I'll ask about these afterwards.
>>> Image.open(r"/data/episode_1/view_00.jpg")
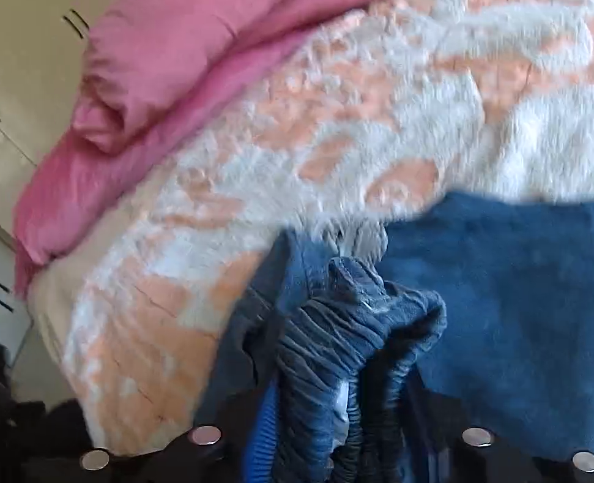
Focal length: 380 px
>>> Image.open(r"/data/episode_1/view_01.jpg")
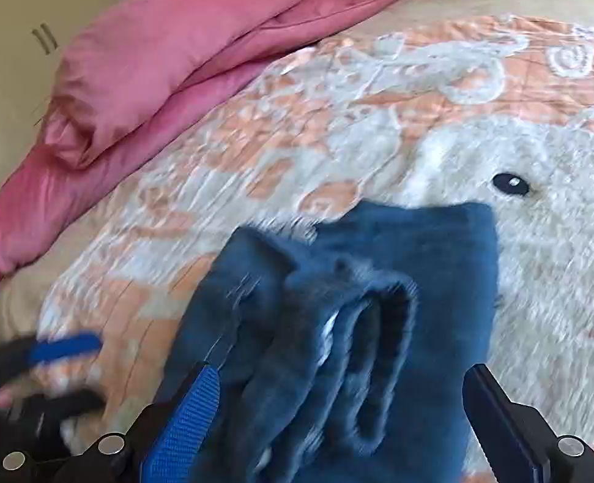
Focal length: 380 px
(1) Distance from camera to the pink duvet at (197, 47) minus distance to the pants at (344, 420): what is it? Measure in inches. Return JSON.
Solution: {"result_in": 16.4}
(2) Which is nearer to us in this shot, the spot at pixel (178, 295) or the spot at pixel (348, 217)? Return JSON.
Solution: {"result": "spot at pixel (348, 217)"}
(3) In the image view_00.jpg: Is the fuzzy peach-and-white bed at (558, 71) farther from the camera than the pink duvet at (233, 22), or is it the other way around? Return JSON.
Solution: {"result": "pink duvet"}
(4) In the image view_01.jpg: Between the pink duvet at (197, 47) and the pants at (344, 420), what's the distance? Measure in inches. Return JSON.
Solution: {"result_in": 24.5}
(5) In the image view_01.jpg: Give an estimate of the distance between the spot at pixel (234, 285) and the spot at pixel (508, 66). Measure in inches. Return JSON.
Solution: {"result_in": 14.3}
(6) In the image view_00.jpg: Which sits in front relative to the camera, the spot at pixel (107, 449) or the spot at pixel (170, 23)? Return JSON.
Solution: {"result": "spot at pixel (107, 449)"}
